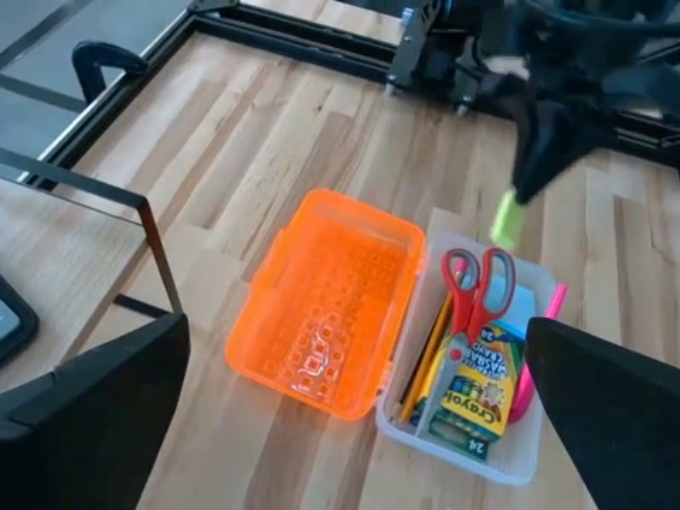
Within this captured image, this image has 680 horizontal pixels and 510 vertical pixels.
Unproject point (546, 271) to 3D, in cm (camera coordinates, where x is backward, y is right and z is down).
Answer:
(-47.2, 20.9, 1.7)

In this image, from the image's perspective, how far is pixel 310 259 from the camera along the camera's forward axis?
0.489 metres

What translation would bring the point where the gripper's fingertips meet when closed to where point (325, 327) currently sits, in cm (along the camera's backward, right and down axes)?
(-33.7, -2.2, 5.1)

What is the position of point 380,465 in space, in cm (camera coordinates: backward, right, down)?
(-38.3, 3.3, 17.6)

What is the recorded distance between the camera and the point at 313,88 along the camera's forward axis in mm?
652

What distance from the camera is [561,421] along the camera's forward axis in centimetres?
9.6

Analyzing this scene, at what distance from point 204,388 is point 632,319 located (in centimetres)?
44.9

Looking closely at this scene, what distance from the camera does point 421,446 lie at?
0.373 meters

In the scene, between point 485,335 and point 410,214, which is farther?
point 410,214

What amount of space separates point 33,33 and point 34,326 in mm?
2439

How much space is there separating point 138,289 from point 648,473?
17.53 inches

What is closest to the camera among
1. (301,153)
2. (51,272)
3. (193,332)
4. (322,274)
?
(51,272)

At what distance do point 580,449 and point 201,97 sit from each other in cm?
62.5

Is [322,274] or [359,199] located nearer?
[322,274]

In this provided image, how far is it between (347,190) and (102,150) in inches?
11.70

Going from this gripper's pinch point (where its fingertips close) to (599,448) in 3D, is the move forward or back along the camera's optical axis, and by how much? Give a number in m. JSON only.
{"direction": "back", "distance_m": 0.025}

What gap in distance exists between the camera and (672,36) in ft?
0.985

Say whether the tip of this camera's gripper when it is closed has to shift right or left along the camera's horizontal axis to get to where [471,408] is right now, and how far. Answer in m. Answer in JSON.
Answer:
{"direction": "right", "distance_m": 0.103}

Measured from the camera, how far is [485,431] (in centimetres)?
38.4

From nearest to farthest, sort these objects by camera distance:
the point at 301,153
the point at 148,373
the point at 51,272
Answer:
the point at 148,373, the point at 51,272, the point at 301,153

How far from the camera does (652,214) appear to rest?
0.597m

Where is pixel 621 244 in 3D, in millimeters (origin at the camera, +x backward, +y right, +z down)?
(-561, 339, -13)

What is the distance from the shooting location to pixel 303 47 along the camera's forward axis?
678 millimetres

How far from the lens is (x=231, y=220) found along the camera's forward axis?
50.5cm

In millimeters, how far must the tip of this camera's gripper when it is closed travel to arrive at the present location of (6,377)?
237

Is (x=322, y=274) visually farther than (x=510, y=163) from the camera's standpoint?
No

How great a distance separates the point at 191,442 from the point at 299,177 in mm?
316
